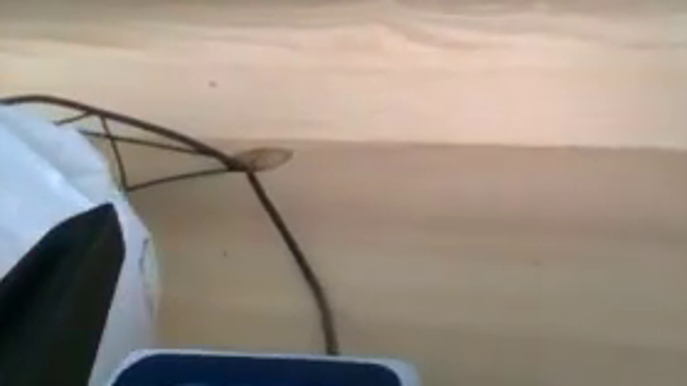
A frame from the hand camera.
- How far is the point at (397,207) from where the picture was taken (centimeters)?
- In camera coordinates, the point at (397,207) has a depth of 49.1 cm.
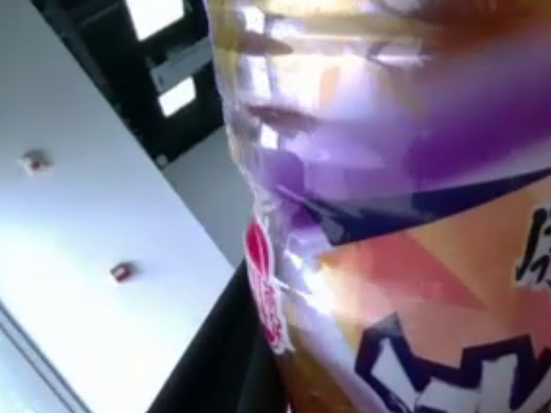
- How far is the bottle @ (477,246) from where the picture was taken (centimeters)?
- In camera coordinates, the bottle @ (477,246) has a depth of 6.7 cm.
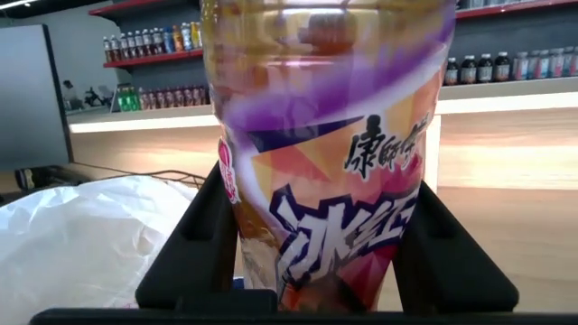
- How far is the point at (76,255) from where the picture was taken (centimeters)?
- In camera coordinates, the point at (76,255) has a depth of 40.0 cm.
